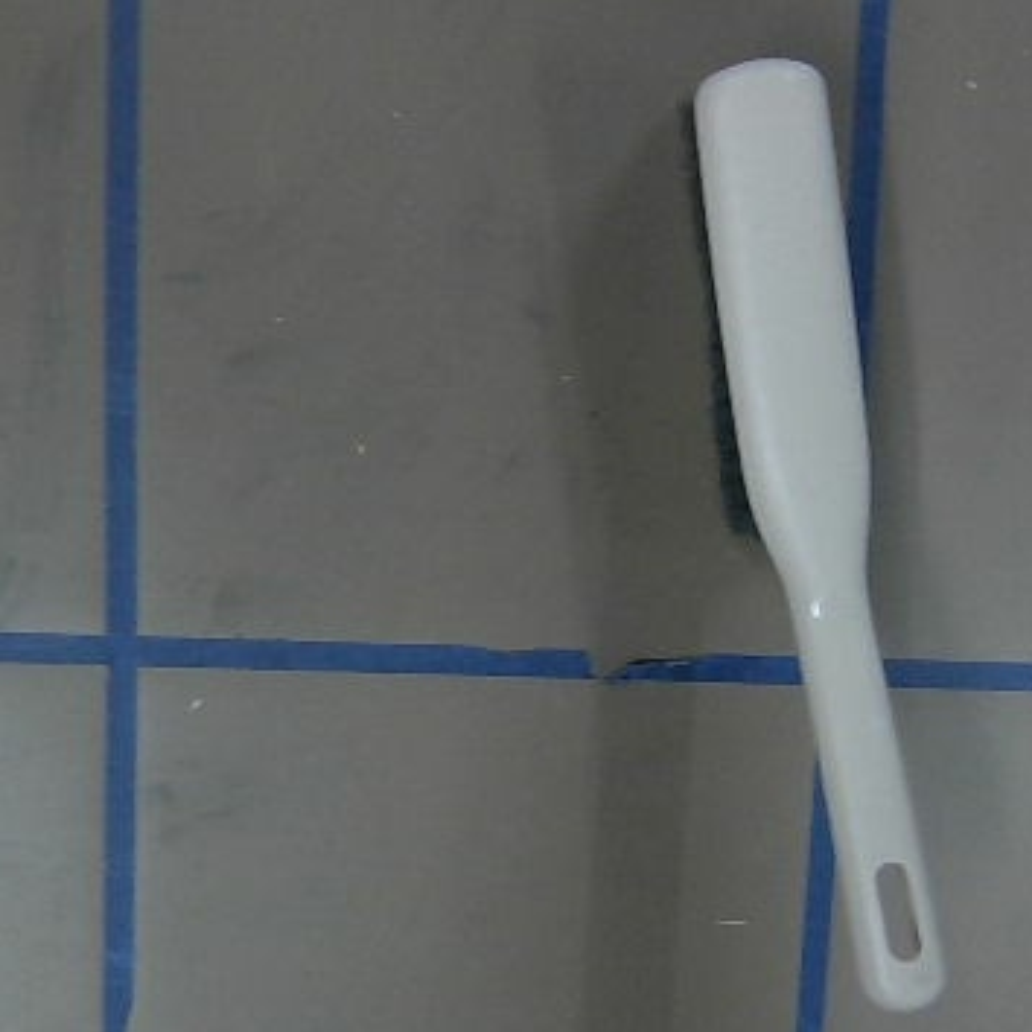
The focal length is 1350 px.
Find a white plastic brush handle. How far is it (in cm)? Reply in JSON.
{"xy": [762, 123], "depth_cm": 39.0}
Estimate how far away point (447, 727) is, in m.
0.453
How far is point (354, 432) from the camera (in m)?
0.438
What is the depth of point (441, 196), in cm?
43.1
